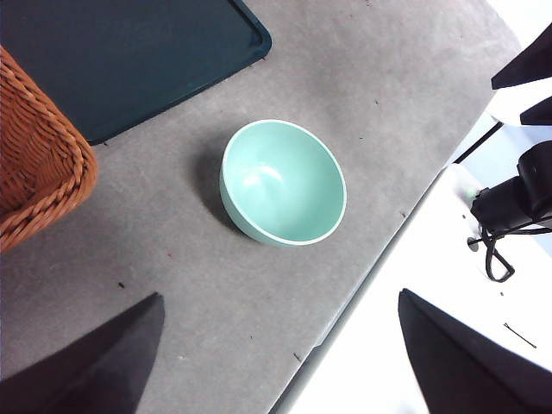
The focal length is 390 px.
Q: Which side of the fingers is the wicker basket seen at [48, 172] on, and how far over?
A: 16.3 cm to the left
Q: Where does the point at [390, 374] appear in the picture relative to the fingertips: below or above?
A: below
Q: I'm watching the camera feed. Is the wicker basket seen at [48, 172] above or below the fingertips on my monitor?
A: above
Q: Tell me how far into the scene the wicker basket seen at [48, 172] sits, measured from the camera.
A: 27.3 cm
